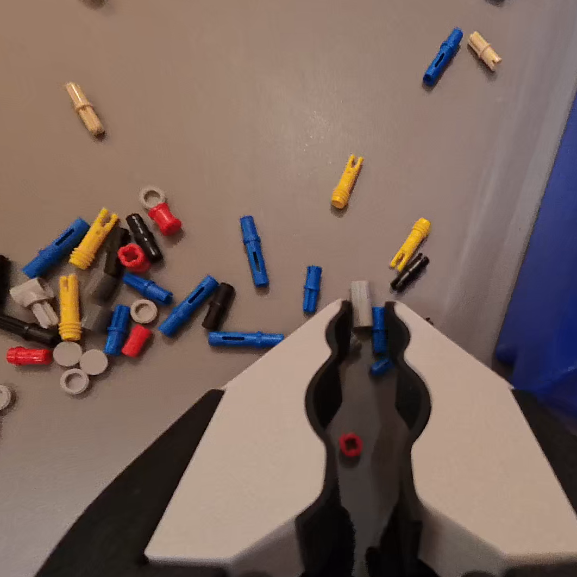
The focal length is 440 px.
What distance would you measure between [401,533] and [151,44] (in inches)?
7.44

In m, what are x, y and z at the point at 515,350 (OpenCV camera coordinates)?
(0.072, 0.020, 0.126)

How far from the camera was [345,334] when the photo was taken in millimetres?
127

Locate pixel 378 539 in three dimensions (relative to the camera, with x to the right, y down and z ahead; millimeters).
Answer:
(31, 85, 134)

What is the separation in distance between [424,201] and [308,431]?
0.364 ft

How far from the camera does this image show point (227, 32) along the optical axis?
7.06 inches

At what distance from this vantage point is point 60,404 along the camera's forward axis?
0.488 ft

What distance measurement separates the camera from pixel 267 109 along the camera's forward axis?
0.17 metres

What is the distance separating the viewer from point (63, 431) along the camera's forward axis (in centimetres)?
14.6

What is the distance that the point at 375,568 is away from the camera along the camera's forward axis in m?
0.13

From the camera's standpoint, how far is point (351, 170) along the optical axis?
16.1 cm

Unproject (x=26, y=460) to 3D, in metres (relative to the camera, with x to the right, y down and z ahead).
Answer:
(-0.077, 0.054, 0.145)

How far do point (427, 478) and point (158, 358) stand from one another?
10.6 centimetres

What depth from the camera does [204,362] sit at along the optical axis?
0.15 metres

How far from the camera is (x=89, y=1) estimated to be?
0.18 m
